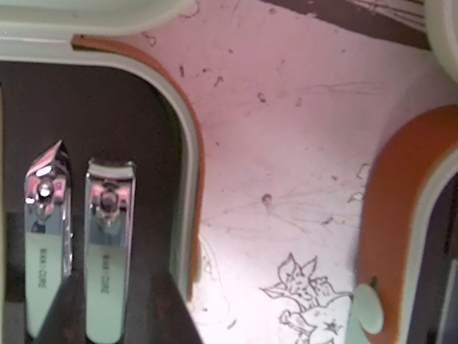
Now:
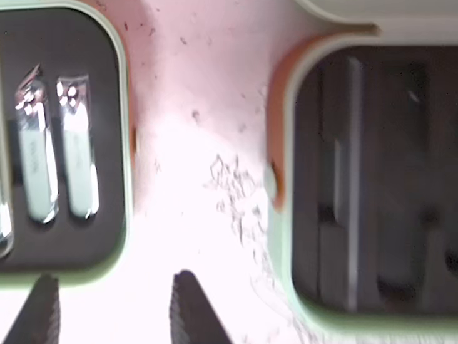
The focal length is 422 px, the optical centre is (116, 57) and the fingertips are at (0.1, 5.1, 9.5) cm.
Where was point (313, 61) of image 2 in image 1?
out of view
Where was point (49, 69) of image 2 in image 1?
[76, 147]
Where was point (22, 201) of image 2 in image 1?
[20, 320]
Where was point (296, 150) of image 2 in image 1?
[421, 274]
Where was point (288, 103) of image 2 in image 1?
[421, 213]
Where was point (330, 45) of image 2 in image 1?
out of view
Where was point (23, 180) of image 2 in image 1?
[24, 294]
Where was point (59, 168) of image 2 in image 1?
[78, 285]
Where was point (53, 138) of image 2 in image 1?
[73, 243]
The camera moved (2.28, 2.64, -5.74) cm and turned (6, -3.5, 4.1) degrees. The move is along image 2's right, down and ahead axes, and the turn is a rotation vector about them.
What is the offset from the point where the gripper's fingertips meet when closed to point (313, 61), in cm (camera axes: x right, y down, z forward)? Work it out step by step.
In image 1: out of view, so can't triangulate
Estimated depth ≈ 15.7 cm
Right of the camera = (x − centre x) × depth ÷ focal length = (313 − 116) × 15.7 ÷ 422 = 7.3 cm
Down from the camera = (y − centre y) × depth ÷ focal length = (61 − 57) × 15.7 ÷ 422 = 0.1 cm
Offset = (right, down, depth) − fingertips = (7.3, 0.1, 15.7) − (0.1, 5.1, 9.5) = (7.2, -5.0, 6.2) cm
Would closing now pinch that exact spot? no
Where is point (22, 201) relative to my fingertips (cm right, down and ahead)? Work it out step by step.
In image 1: (20, 320)
Lens distortion: small
Corrected for the turn = (20, 320) rotated by (-6, 3.5, -4.1) degrees = (62, 388)
Shift in y = 388 − 201 = 187 px
Pixels from centre = 388 − 57 = 331 px
Depth = (focal length × move down − pixels from centre × move ahead) ÷ shift = (422 × 2.64 − 331 × (-5.74)) ÷ 187 = (1114.08 − (-1899.94)) ÷ 187 = 3014.02 ÷ 187 = 16.1 cm
Right of the camera ≈ -3.6 cm
Down from the camera ≈ 5.1 cm
Offset = (right, down, depth) − fingertips = (-3.6, 5.1, 16.1) − (0.1, 5.1, 9.5) = (-3.7, 0.0, 6.6) cm
Would closing now pinch that exact spot? no
